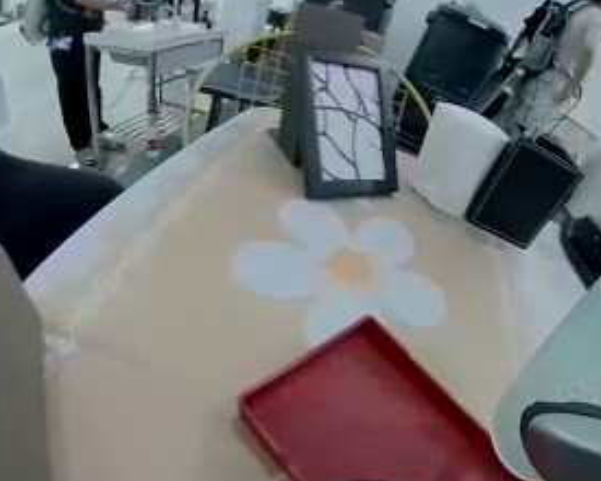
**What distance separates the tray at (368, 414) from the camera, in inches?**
6.5 in

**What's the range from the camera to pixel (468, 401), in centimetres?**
18.1 cm

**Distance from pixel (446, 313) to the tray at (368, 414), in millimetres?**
120 mm

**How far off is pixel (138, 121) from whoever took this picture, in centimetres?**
224.7 cm

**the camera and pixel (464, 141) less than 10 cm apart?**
No

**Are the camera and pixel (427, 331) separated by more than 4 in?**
Yes

